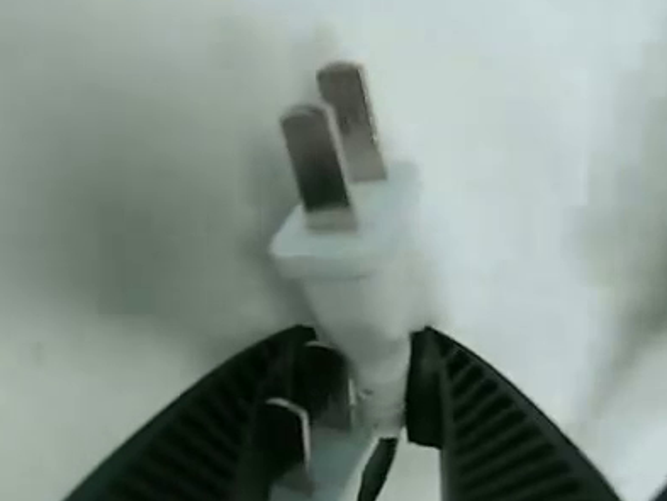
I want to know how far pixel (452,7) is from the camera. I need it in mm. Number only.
115
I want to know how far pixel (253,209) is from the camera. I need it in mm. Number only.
133
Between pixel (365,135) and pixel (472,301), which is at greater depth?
pixel (472,301)
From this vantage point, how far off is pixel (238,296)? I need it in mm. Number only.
143
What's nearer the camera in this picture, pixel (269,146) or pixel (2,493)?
pixel (269,146)
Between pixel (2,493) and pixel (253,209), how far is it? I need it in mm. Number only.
96
